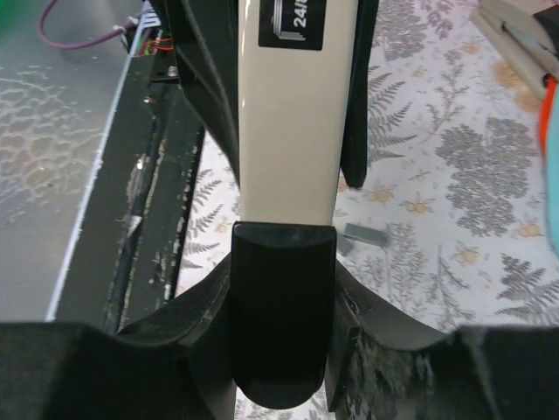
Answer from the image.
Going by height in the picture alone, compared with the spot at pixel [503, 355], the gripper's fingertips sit higher.
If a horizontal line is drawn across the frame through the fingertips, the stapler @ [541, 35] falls above it.
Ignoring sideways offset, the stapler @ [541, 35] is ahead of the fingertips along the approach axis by 27.7 centimetres.
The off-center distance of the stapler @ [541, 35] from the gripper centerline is 24.5 centimetres to the right.
